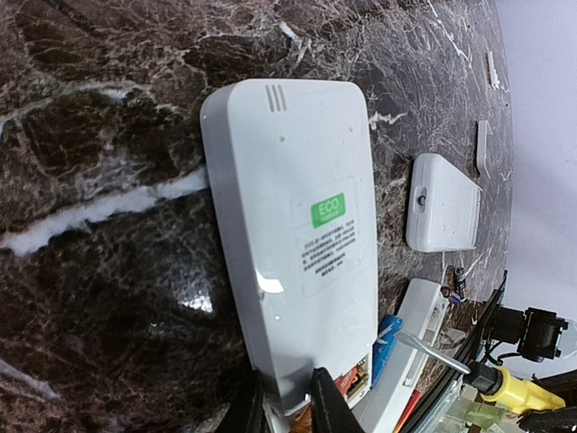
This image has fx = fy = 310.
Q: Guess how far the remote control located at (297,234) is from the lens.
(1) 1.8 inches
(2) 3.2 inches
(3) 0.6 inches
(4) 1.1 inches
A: (2)
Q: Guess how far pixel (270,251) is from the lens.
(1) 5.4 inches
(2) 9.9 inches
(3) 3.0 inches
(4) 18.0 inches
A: (3)
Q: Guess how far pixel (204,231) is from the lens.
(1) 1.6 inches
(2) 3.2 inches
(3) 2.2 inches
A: (2)
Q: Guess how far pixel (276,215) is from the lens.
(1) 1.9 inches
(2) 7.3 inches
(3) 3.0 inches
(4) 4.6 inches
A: (3)
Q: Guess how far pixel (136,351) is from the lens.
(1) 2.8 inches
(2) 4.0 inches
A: (1)
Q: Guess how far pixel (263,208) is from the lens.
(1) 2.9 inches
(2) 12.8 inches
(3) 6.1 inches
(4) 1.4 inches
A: (1)
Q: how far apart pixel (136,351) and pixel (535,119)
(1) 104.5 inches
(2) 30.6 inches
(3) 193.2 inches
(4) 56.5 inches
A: (2)
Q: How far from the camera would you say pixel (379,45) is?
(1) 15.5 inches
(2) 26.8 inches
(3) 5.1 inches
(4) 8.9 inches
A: (3)
